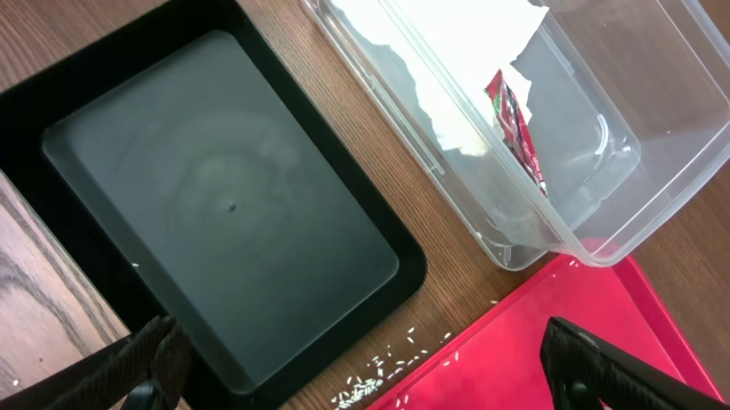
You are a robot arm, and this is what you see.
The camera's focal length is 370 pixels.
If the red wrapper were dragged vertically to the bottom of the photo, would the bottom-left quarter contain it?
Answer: No
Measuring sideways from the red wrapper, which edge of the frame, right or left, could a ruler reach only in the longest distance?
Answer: Left
